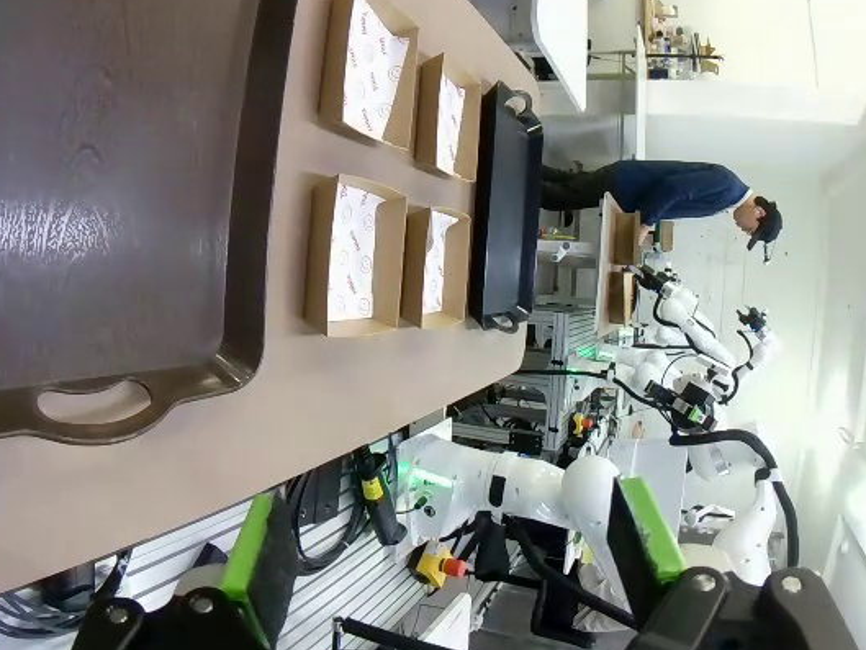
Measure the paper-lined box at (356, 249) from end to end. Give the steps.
True size ≈ 15.7 cm
Edge pixels: (350, 336), (361, 179)
Size in the image = √((361 - 350)² + (336 - 179)²) = 157 px
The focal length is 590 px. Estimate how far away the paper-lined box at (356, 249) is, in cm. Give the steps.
Distance from the camera = focal length · true size / size in the image = 590 · 15.7 / 157 = 59.0 cm
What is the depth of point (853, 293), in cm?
379.1
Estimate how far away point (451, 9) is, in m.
0.76
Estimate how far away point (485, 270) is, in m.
0.89
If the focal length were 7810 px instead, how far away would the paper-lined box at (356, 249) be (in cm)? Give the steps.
Distance from the camera = focal length · true size / size in the image = 7810 · 15.7 / 157 = 781.0 cm
